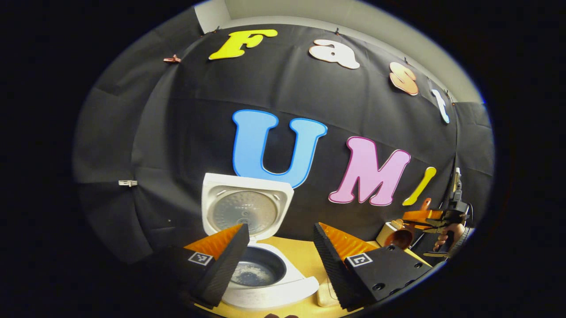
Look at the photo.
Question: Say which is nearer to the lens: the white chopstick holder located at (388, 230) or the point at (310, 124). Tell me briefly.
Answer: Going with the point at (310, 124).

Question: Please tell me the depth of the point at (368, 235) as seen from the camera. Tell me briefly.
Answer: 59.0 cm from the camera.

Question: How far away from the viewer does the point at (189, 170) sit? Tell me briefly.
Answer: Approximately 51.8 cm.

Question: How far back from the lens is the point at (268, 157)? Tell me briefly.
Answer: Estimated at 48.8 cm.

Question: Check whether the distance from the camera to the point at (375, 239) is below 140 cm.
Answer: Yes.

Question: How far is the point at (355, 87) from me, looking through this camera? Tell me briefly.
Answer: About 42.3 cm from the camera.

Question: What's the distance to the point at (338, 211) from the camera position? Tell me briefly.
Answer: 53.5 cm, roughly.

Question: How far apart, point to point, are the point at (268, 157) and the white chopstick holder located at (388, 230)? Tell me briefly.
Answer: Just about 78.7 cm.

